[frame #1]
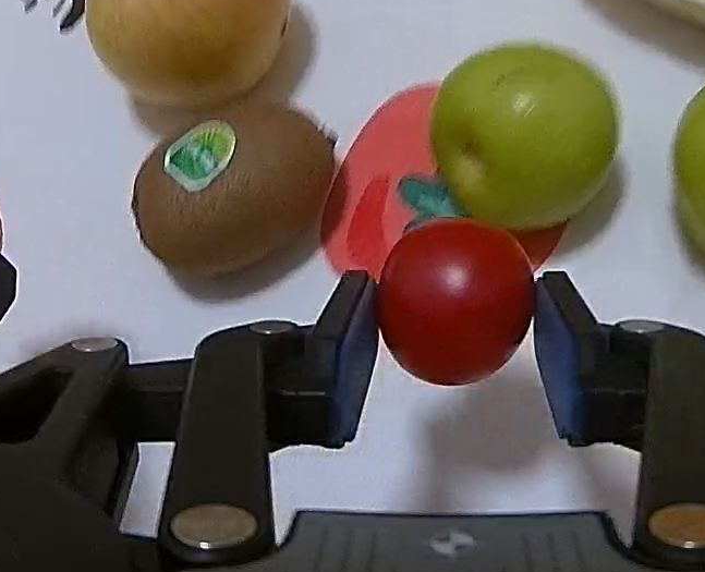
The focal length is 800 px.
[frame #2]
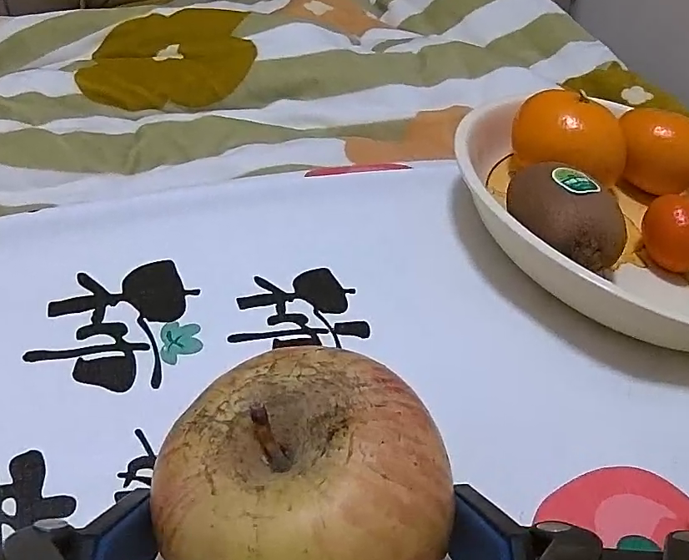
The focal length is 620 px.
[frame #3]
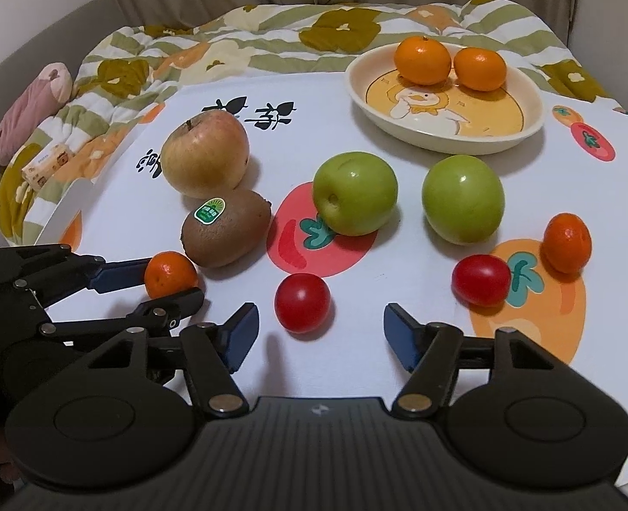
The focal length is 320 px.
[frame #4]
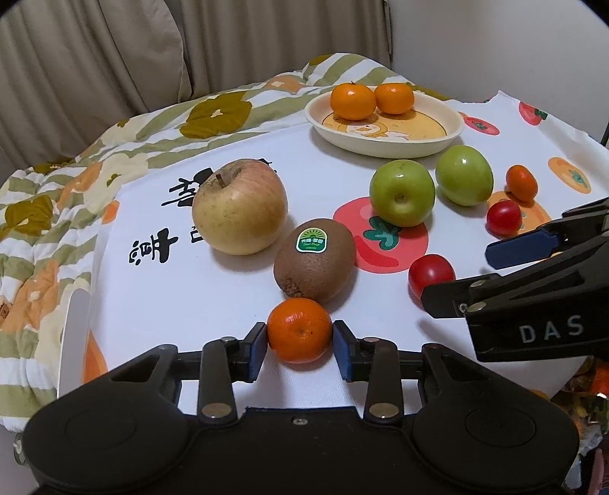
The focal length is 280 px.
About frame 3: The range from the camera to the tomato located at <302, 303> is 6.7 inches.
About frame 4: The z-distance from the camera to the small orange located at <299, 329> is 5.5 inches.
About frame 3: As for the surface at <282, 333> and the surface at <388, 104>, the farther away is the surface at <388, 104>.
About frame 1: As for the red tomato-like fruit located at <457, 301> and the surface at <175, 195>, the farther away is the surface at <175, 195>.
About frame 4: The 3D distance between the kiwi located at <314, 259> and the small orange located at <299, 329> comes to 1.7 inches.
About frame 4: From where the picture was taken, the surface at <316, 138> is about 13.0 inches away.
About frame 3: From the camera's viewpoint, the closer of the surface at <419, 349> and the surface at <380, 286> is the surface at <419, 349>.
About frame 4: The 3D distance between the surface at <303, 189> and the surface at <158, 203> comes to 6.5 inches.
